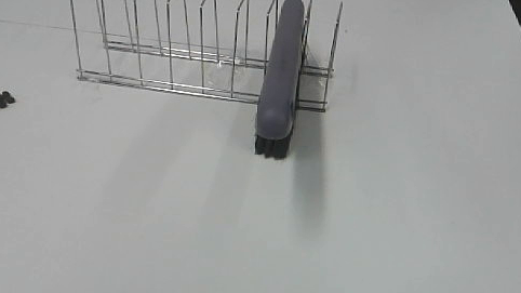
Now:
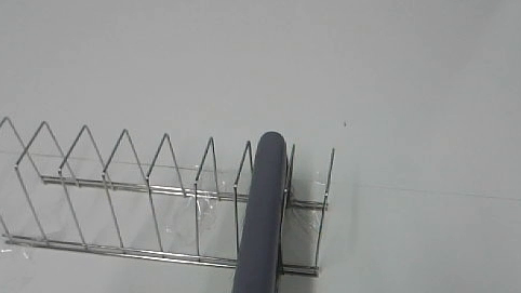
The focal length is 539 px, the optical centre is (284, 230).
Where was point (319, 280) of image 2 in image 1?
[327, 115]
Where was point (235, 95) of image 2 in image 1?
[257, 8]
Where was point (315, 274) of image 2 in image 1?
[323, 109]
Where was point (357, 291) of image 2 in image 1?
[357, 121]
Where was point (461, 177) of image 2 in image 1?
[440, 64]
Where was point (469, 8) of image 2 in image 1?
out of view
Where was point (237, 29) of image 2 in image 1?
out of view
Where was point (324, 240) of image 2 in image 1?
[331, 93]
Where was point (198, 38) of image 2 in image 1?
out of view
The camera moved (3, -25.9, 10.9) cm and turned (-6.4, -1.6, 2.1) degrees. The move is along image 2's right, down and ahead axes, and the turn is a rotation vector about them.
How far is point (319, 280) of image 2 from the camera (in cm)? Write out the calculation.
Same point in image 1: (327, 115)
Lens distortion: small
Corrected for the turn = (327, 115) rotated by (6.4, 1.6, -2.1) degrees = (338, 48)
Disparity in y = 48 − 280 = -232 px
Pixels from centre = 48 − 230 = -182 px
Depth = (focal length × move down − pixels from centre × move ahead) ÷ disparity = (539 × (-25.9) − (-182) × 10.9) ÷ (-232) = (-13960.1 − (-1983.8)) ÷ (-232) = -11976.3 ÷ (-232) = 51.6 cm
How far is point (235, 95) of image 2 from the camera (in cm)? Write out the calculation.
Same point in image 1: (257, 8)
Lens distortion: small
Corrected for the turn = (257, 8) rotated by (6.4, 1.6, -2.1) degrees = (261, -65)
Disparity in y = -65 − 95 = -160 px
Pixels from centre = -65 − 230 = -295 px
Depth = (focal length × move down − pixels from centre × move ahead) ÷ disparity = (539 × (-25.9) − (-295) × 10.9) ÷ (-160) = (-13960.1 − (-3215.5)) ÷ (-160) = -10744.6 ÷ (-160) = 67.2 cm
